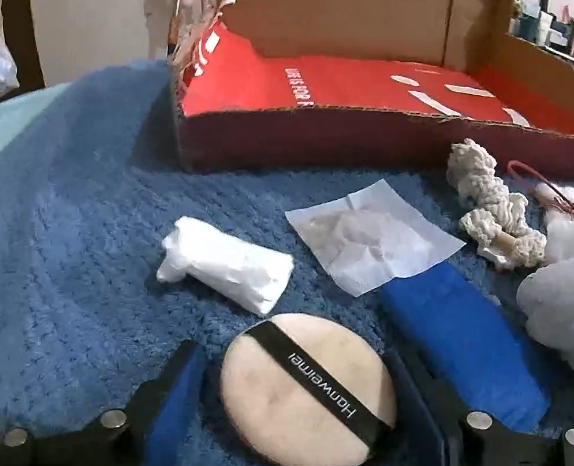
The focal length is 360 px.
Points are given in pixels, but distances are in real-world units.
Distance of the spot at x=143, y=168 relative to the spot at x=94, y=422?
About 15.7 cm
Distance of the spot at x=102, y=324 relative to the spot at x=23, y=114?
About 35.7 cm
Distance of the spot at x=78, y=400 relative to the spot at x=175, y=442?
About 4.2 cm
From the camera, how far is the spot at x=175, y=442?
About 7.7 cm
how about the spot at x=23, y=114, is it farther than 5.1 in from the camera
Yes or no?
Yes
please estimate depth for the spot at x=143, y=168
About 19.6 cm
